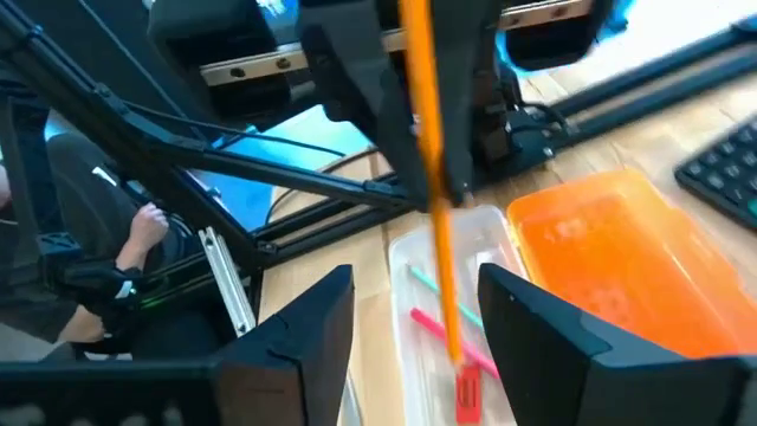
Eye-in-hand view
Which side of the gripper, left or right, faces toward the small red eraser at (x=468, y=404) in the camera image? right
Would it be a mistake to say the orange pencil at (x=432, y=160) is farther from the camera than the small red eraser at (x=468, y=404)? yes
